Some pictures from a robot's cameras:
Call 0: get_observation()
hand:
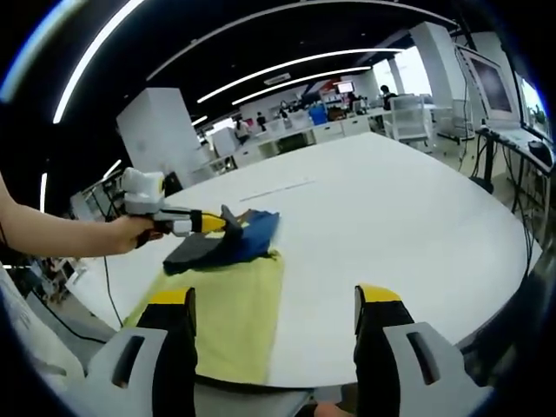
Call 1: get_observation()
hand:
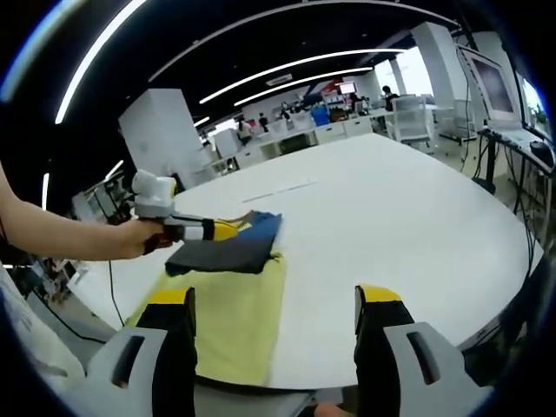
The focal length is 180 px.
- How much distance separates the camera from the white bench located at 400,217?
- That's 303 millimeters.
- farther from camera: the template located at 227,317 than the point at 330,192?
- No.
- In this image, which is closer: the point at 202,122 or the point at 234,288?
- Going with the point at 234,288.
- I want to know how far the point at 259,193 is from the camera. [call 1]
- Looks like 701 millimeters.
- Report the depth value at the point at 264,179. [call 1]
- It's roughly 843 millimeters from the lens.
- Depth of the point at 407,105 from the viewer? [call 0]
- Approximately 1415 millimeters.
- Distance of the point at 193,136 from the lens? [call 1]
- About 3214 millimeters.
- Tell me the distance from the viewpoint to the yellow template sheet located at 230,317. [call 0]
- It's about 241 millimeters away.
